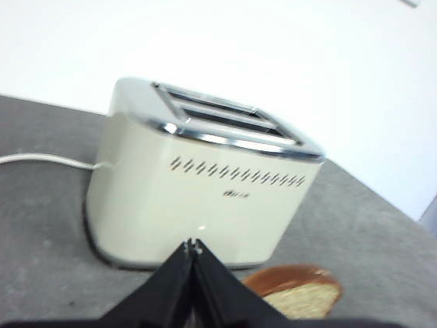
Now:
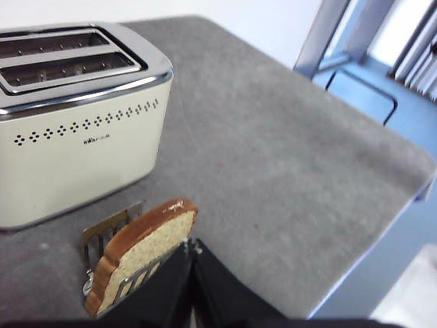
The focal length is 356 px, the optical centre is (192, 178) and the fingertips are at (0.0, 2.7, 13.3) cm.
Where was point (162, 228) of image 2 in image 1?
[304, 290]
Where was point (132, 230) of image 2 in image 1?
[273, 276]
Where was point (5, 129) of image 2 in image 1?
[168, 148]
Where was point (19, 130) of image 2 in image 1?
[178, 154]
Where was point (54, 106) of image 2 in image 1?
[216, 143]
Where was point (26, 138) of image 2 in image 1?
[180, 164]
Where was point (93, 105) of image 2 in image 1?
[249, 156]
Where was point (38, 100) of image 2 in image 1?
[205, 133]
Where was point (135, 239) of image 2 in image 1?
[274, 287]
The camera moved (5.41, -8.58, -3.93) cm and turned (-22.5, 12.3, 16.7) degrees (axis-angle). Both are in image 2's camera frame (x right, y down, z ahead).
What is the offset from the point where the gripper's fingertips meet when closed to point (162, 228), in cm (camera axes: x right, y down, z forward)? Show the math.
In image 1: (304, 290)
Lens distortion: small
With the camera's turn undone = (304, 290) rotated by (22.5, -12.3, -16.7) degrees = (228, 123)
Parallax in y = 123 - 228 = -105 px
Pixels from centre = 123 - 178 = -55 px
Depth = (focal length * move down - pixels from centre * move ahead) / parallax = (356 * (-8.58) - (-55) * (-3.93)) / (-105) = (-3054.48 - 216.15) / (-105) = -3270.63 / (-105) = 31.1 cm
Right of the camera = (x - centre x) * depth / focal length = (162 - 192) * 31.1 / 356 = -2.6 cm
Down from the camera = (y - centre y) * depth / focal length = (228 - 178) * 31.1 / 356 = 4.4 cm
Offset = (right, down, depth) - fingertips = (-2.6, 4.4, 31.1) - (0.0, 2.7, 13.3) = (-2.6, 1.7, 17.8) cm
Would closing now pinch that exact spot? no
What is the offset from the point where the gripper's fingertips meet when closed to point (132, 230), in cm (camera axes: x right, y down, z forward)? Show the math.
In image 1: (273, 276)
Lens distortion: small
With the camera's turn undone = (273, 276) rotated by (22.5, -12.3, -16.7) degrees = (198, 119)
Parallax in y = 119 - 230 = -111 px
Pixels from centre = 119 - 178 = -59 px
Depth = (focal length * move down - pixels from centre * move ahead) / parallax = (356 * (-8.58) - (-59) * (-3.93)) / (-111) = (-3054.48 - 231.87) / (-111) = -3286.35 / (-111) = 29.6 cm
Right of the camera = (x - centre x) * depth / focal length = (132 - 192) * 29.6 / 356 = -5.0 cm
Down from the camera = (y - centre y) * depth / focal length = (230 - 178) * 29.6 / 356 = 4.3 cm
Offset = (right, down, depth) - fingertips = (-5.0, 4.3, 29.6) - (0.0, 2.7, 13.3) = (-5.0, 1.6, 16.3) cm
Would closing now pinch that exact spot? no
